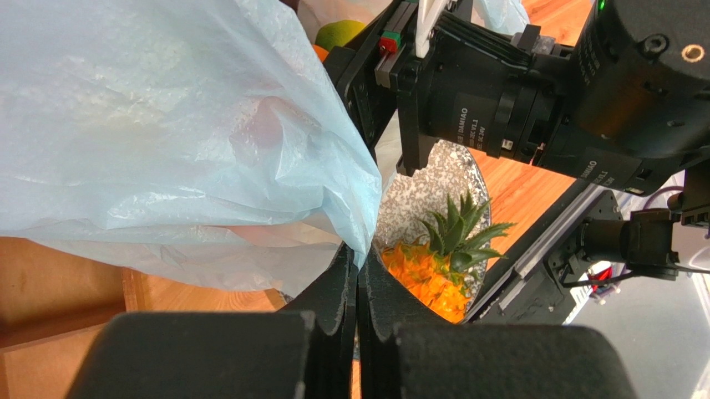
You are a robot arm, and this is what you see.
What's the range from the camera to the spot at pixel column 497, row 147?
0.172 m.
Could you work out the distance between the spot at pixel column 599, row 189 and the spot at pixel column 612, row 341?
0.251 m.
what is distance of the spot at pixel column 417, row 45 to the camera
0.149 m.
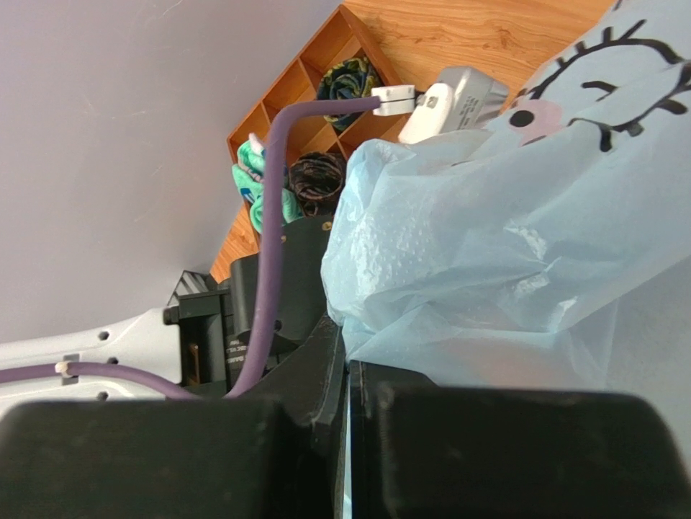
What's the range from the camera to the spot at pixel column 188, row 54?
0.616 m.
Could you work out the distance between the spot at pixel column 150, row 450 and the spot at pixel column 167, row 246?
0.784 m.
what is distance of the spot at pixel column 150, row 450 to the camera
0.032 m.
